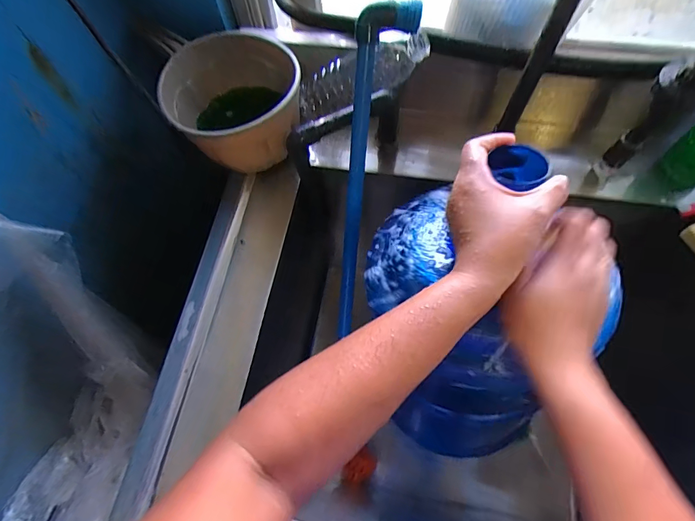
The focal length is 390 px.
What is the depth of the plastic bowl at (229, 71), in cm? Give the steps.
Edge pixels: (157, 100), (299, 100)
True size: about 19.0 cm
Size in pixels = 299 - 157 = 142 px
Distance = focal length * true size / size in pixels = 390 * 19.0 / 142 = 52.2 cm
